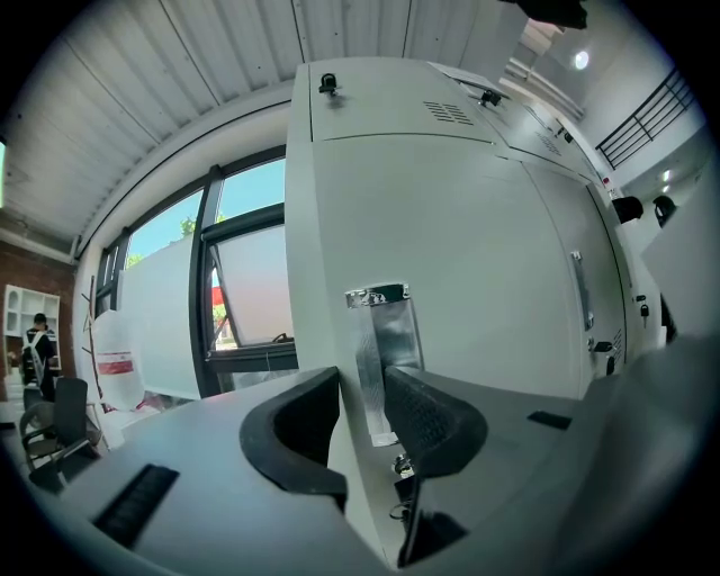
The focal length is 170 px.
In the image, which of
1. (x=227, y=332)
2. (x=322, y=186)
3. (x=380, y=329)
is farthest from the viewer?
(x=227, y=332)

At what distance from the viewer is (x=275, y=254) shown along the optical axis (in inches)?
41.67

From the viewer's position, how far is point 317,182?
0.135 m

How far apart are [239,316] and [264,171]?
3.940ft

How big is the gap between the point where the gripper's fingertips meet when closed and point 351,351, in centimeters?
1.7

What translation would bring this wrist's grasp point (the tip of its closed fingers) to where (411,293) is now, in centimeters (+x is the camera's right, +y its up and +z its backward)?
(2.9, 4.8, -1.2)

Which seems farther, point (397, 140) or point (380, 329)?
point (397, 140)

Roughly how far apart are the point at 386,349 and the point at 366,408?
4.7 cm

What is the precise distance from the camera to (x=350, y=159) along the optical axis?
0.458 ft

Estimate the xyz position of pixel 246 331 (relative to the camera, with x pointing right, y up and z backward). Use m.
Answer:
(-0.837, -0.335, -1.098)

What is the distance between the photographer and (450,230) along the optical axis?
0.425ft

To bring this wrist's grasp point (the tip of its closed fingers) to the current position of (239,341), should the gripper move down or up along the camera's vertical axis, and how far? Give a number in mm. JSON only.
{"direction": "down", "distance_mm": 366}

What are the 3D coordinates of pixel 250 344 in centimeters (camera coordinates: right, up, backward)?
(-82.3, -44.1, -110.6)

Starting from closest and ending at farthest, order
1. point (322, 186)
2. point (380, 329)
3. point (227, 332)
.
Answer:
point (380, 329) → point (322, 186) → point (227, 332)

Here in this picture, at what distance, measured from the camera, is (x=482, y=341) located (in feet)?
0.385

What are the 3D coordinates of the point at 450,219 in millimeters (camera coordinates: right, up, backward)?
(77, 57, -131)

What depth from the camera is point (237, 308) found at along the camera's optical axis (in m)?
1.078

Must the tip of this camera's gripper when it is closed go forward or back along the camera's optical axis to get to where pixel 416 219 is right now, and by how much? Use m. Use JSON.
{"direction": "forward", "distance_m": 0.020}

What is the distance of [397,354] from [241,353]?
1069 mm

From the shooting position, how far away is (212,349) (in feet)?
2.856

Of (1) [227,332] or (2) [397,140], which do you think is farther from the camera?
(1) [227,332]

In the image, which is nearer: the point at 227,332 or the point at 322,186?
the point at 322,186

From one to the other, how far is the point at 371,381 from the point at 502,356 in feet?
0.380

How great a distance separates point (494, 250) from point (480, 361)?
0.320 ft

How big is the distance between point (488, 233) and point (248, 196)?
158.8cm

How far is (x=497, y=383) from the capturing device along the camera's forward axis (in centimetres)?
11.3

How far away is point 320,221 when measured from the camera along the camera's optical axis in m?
0.129
